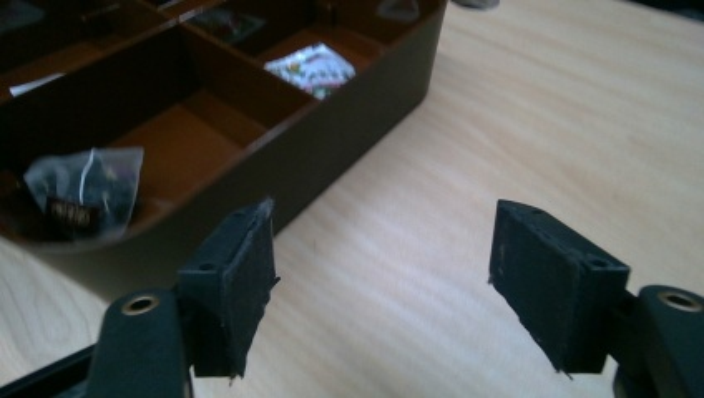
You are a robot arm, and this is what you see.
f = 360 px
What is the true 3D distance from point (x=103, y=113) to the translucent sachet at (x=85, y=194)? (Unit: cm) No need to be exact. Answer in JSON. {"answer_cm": 6}
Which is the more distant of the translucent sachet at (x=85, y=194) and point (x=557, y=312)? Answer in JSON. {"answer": "translucent sachet at (x=85, y=194)"}
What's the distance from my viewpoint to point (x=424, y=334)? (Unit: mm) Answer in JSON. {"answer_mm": 161}
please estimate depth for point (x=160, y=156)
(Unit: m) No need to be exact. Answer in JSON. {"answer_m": 0.22}
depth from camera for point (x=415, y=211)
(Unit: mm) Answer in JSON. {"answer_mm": 200}
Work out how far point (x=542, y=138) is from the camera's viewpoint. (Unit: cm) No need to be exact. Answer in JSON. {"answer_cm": 23}
